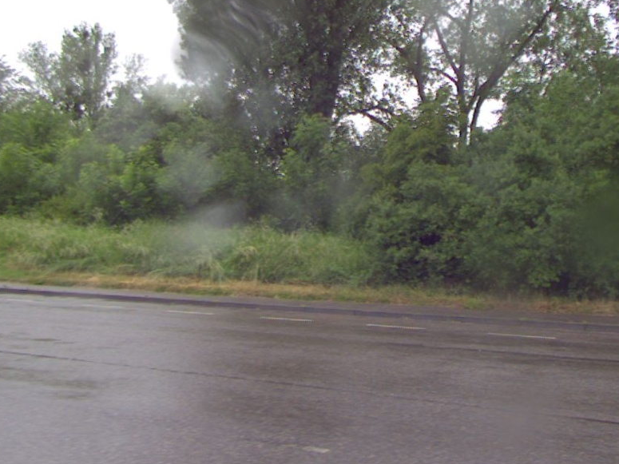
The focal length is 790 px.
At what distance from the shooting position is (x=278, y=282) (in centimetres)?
1739

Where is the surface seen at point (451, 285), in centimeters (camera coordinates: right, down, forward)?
(285, 103, 1580)

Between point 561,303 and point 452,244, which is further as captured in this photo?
point 452,244

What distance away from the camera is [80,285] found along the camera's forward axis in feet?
57.0

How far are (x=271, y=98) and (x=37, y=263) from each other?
1236cm

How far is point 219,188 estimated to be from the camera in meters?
28.4

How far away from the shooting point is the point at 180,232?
68.1 ft

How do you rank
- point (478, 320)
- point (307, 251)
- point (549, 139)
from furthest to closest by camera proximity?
point (307, 251) → point (549, 139) → point (478, 320)

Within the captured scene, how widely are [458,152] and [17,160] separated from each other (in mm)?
22259

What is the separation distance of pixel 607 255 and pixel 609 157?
2226mm

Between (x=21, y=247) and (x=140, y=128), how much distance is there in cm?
3595

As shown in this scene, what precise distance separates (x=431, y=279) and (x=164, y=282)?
20.4ft

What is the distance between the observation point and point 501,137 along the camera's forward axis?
1838 cm

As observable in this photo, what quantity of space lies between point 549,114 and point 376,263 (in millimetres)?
5241

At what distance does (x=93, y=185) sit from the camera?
27.4 m

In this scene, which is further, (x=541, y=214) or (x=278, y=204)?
(x=278, y=204)

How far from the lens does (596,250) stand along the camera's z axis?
14.7m

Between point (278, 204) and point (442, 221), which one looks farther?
point (278, 204)

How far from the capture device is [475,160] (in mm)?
17753

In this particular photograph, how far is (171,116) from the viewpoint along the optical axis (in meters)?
54.3

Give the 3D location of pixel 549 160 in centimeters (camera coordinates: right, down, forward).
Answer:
(505, -144, 1662)

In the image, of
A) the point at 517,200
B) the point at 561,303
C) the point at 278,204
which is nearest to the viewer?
the point at 561,303

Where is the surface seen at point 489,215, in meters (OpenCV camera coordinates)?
(3.63, -0.32, 15.90)
